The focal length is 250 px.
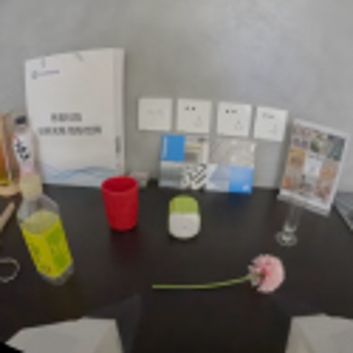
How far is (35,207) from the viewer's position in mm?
284

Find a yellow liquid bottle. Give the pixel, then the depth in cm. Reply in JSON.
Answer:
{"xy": [43, 235], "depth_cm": 28.5}

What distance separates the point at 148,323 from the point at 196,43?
1.932 feet

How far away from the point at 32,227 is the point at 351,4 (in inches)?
35.02

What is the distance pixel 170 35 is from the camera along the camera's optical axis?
1.779ft

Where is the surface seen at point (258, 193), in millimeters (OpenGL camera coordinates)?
(219, -45, -636)

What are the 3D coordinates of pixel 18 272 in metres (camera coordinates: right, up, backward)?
(-0.277, -0.161, -0.336)

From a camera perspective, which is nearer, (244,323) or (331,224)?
(244,323)

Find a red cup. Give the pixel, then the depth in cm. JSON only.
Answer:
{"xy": [119, 201], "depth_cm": 43.6}

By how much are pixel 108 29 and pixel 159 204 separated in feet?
1.552

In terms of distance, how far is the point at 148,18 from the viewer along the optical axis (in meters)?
0.529

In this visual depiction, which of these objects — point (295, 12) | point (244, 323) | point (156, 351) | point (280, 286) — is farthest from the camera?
point (295, 12)

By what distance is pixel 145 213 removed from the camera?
53.6 centimetres

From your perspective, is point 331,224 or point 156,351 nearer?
point 156,351

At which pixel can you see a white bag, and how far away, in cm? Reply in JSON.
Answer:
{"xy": [77, 117], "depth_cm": 55.2}

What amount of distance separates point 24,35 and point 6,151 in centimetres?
37.5

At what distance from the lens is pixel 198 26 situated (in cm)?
52.7

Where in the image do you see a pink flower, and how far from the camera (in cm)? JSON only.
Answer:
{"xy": [264, 272], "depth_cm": 33.2}

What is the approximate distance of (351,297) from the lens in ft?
0.957

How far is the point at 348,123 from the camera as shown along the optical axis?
56.6 centimetres

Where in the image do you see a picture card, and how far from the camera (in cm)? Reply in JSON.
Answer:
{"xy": [311, 165], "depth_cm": 54.0}

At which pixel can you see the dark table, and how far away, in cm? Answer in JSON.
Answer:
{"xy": [348, 280], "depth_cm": 32.8}

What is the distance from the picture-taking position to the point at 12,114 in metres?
0.541
